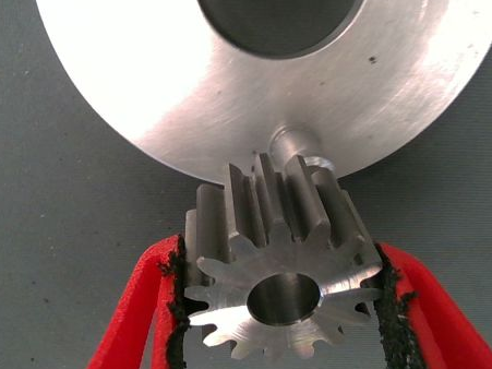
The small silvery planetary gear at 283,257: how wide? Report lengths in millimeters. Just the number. 38
